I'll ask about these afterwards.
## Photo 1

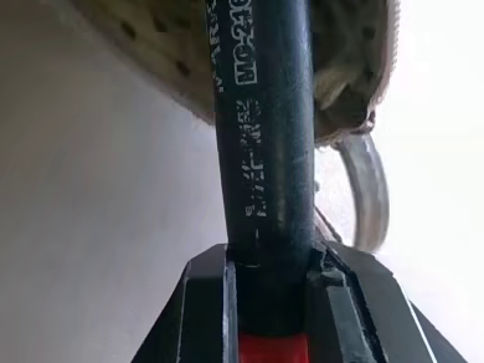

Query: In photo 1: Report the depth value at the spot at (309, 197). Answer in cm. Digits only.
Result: 8.6
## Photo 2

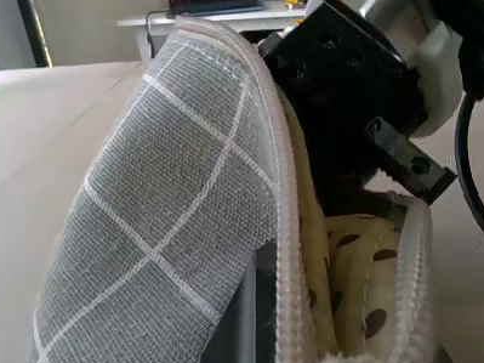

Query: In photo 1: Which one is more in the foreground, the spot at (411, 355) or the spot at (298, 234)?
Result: spot at (411, 355)
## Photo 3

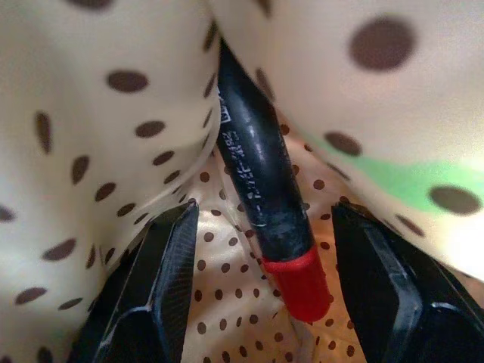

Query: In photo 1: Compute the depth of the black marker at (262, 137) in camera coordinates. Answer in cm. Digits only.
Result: 8.1
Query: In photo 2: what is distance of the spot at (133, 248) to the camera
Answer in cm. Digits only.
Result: 11.7
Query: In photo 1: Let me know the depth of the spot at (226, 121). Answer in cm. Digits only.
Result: 8.2
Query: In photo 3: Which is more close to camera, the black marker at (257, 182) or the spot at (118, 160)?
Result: spot at (118, 160)
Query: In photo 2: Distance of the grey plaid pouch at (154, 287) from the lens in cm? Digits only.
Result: 10.8
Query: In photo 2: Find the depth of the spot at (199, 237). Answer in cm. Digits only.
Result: 10.9
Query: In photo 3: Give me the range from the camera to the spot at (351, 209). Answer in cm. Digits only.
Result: 8.9
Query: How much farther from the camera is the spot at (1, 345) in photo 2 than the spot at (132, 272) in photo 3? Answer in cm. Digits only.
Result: 13.1
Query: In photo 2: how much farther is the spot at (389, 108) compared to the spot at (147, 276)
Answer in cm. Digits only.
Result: 2.5
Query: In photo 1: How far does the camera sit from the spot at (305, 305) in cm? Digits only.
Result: 8.6
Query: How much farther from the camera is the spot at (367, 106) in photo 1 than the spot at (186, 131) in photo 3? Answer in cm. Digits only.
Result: 3.3
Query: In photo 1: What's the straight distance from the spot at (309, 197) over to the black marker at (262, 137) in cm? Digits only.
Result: 1.4
